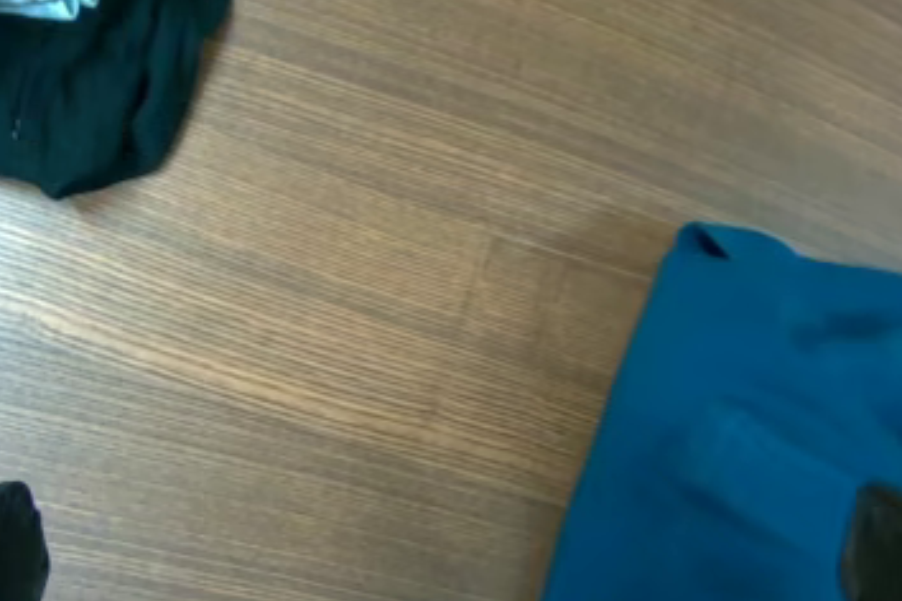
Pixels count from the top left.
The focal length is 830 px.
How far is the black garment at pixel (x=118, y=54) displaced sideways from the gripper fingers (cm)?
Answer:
left 12.1
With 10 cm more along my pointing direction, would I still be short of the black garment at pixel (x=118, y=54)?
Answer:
Yep
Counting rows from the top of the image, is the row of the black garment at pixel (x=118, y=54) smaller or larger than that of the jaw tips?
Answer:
Smaller
